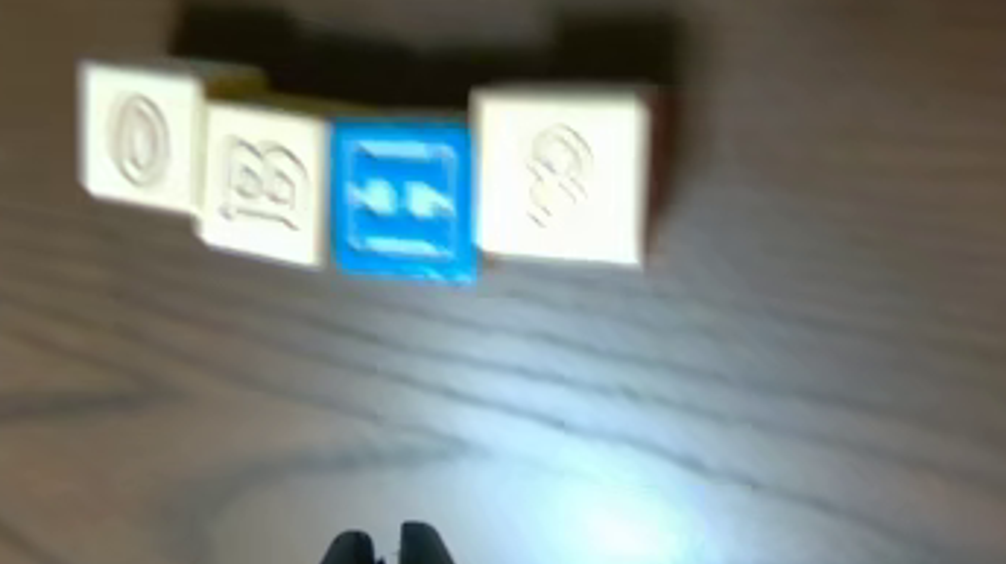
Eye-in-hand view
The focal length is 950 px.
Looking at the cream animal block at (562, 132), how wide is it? 3.0 centimetres
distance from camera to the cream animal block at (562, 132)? 16.7 centimetres
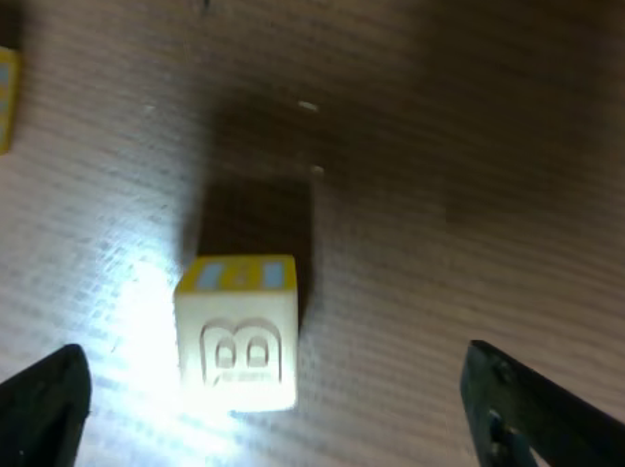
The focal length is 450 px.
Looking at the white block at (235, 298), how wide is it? 2.8 centimetres
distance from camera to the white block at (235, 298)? 10.3 centimetres
